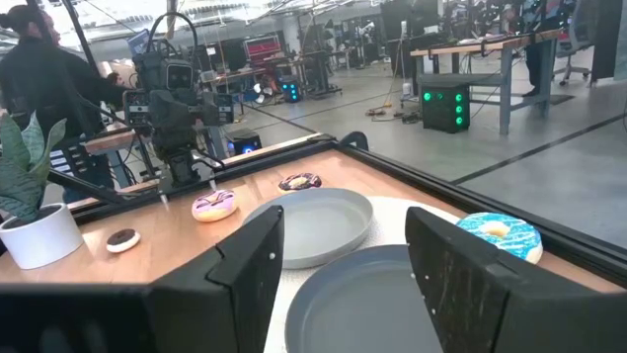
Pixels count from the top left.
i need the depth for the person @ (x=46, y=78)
1.704 m.
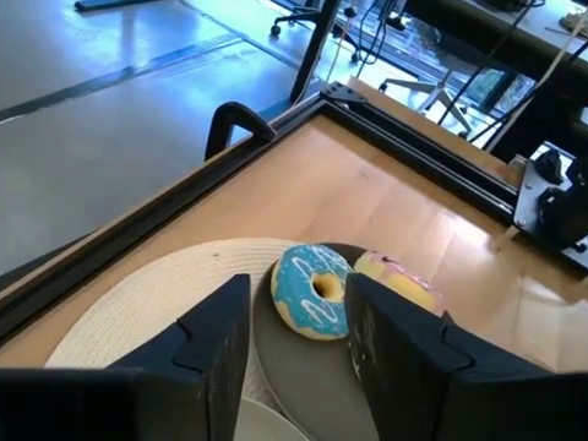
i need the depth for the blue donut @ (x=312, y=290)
0.322 m.
